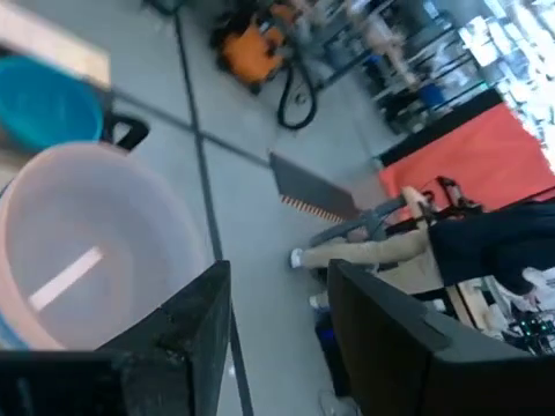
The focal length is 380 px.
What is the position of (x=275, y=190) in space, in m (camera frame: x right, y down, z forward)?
(-0.019, -0.138, 2.884)

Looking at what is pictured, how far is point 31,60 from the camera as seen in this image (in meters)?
0.500

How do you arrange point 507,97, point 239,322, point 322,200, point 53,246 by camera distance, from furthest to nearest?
point 507,97, point 322,200, point 239,322, point 53,246

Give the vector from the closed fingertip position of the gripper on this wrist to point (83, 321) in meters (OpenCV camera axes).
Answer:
(-0.160, 0.075, 0.183)

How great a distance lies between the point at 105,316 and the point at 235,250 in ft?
6.131

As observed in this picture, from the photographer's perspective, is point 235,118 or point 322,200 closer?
point 235,118

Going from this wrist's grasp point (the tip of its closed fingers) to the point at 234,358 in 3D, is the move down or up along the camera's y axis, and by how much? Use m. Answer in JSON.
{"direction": "down", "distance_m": 0.712}

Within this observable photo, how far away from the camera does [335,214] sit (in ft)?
11.690

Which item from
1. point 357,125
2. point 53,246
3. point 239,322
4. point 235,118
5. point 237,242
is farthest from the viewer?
point 357,125

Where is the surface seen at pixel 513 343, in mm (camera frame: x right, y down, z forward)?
(1434, 828, 2388)

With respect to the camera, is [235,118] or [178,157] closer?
[178,157]

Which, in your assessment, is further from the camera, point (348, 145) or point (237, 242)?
point (348, 145)

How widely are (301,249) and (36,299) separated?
2443mm

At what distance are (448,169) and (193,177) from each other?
146.37 inches

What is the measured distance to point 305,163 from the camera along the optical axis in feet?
11.650

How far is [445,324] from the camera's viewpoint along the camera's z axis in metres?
0.069

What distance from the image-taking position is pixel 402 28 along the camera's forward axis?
18.520ft

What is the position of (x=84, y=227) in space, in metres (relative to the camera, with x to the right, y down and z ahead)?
(-0.172, 0.017, 0.319)

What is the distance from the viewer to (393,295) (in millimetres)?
82

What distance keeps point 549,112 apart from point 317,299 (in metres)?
3.825

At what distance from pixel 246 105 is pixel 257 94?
0.986 ft

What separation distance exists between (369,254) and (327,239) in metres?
0.726

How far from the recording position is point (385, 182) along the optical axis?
5.303 meters

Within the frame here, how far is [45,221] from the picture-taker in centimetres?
28.3

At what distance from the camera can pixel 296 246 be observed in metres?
2.730

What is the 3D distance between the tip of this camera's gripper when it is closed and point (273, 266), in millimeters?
2314

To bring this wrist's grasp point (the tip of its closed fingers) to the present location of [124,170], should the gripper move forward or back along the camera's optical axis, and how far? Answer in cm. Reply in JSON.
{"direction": "forward", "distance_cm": 20.9}
